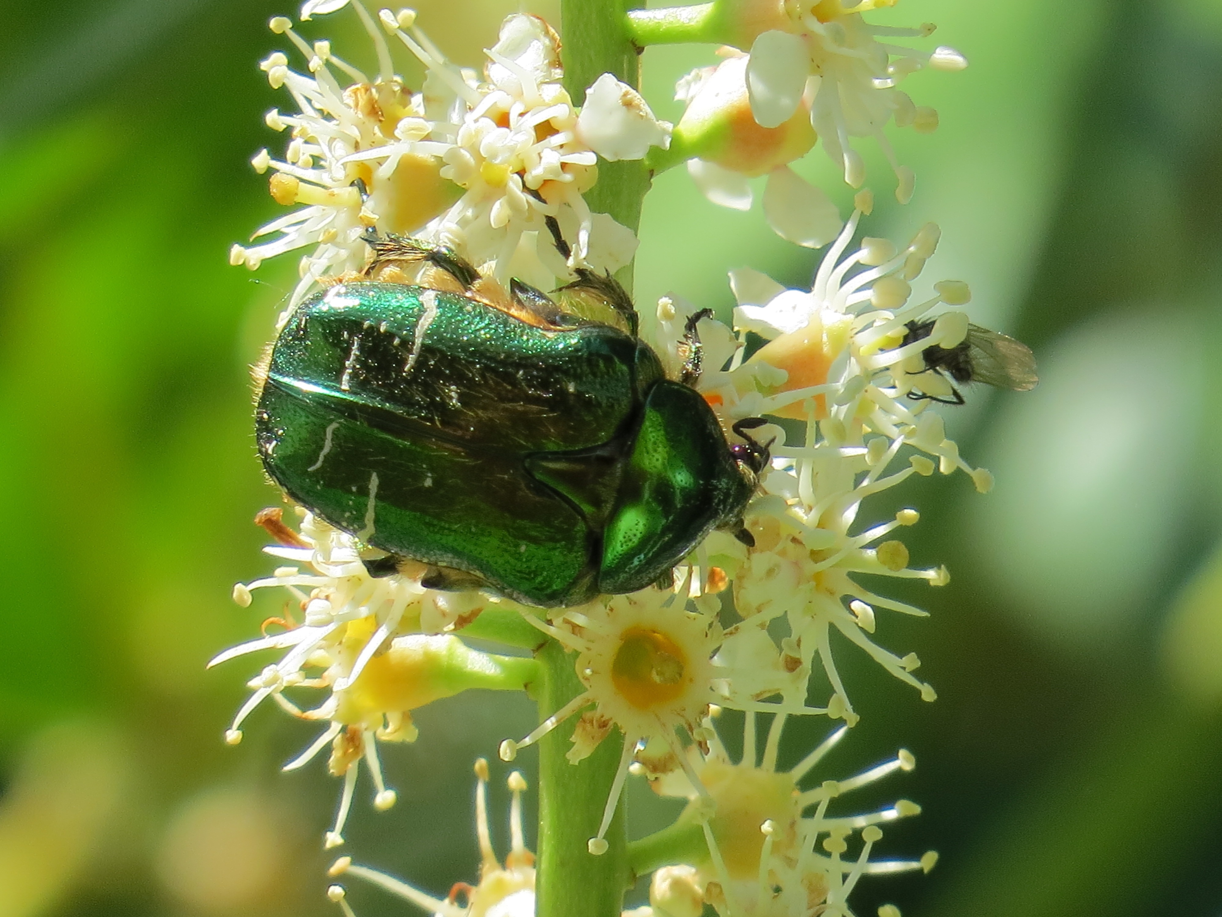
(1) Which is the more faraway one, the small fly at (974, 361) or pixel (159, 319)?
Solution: pixel (159, 319)
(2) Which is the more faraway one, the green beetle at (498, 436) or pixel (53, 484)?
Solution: pixel (53, 484)
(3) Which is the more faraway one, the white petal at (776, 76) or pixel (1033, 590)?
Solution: pixel (1033, 590)
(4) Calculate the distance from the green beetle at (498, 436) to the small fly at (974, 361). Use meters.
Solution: 0.02 m
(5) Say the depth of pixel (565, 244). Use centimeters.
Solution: 8 cm
